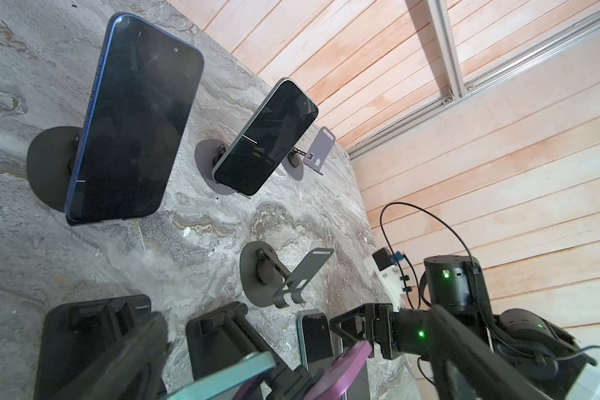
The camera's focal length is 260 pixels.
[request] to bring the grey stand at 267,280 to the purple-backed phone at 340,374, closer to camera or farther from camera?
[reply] Closer.
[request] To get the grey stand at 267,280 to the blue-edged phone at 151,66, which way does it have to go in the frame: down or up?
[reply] Up.
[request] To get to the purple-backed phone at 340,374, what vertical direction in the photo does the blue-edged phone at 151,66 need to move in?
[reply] Down.
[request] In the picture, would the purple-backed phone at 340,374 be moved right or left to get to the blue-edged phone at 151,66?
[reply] Left.
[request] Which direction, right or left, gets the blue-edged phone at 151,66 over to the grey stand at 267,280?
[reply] Right.
